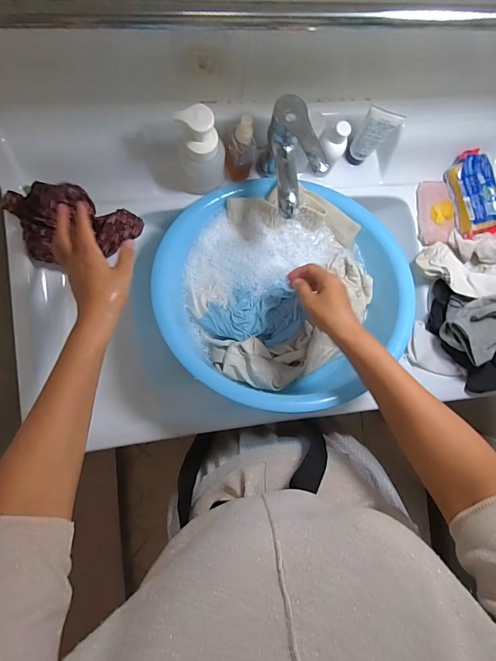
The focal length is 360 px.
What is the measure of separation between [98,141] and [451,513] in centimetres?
64.4

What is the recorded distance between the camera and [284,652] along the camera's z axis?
7.85 inches

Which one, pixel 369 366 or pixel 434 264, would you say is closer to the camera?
pixel 369 366

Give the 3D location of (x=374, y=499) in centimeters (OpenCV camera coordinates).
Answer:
(15.2, 20.2, 44.2)

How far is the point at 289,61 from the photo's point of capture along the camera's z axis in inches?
23.13

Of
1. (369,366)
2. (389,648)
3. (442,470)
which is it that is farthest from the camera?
(369,366)

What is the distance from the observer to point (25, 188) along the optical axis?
0.536 m

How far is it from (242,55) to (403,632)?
0.557 meters

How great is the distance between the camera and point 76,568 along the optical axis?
124.6cm

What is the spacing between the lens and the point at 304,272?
1.622ft

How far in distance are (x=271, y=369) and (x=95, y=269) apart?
0.286 meters

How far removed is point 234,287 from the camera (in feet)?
1.909

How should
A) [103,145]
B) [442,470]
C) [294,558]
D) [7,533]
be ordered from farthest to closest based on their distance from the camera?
[103,145], [442,470], [7,533], [294,558]

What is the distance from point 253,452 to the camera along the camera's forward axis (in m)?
0.507

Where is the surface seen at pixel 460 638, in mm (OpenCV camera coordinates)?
(115, 166, 201)

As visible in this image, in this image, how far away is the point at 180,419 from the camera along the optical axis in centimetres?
57.6

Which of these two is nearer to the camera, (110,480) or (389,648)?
(389,648)

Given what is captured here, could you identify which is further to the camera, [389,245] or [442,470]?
[389,245]

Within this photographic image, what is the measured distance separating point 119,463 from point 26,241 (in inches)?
40.64

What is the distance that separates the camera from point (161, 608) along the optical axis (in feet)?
0.743

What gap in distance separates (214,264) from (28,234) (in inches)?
10.50

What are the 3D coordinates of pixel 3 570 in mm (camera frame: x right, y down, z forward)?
(-174, 171, 274)

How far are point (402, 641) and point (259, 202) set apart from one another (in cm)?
53.3
